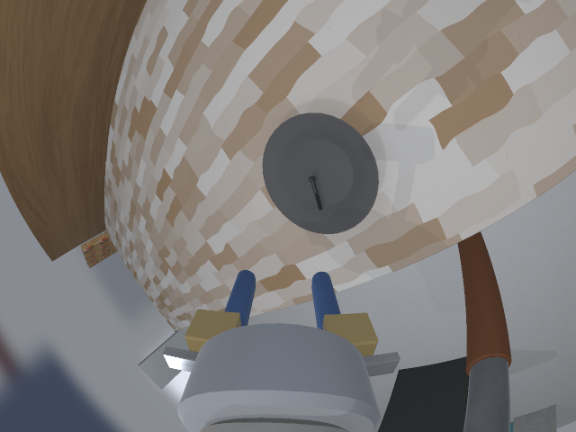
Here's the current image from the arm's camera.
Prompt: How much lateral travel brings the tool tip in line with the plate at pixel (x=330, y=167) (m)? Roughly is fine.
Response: About 0.05 m right.

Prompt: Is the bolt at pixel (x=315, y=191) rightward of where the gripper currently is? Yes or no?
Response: Yes.

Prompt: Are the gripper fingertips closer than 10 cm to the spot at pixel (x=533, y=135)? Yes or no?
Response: No.

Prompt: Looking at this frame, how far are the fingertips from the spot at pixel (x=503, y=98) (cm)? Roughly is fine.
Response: I estimate 28 cm.

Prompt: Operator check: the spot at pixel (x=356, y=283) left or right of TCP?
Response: Right.

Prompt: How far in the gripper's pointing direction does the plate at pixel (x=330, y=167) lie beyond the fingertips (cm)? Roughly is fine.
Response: 13 cm or so.

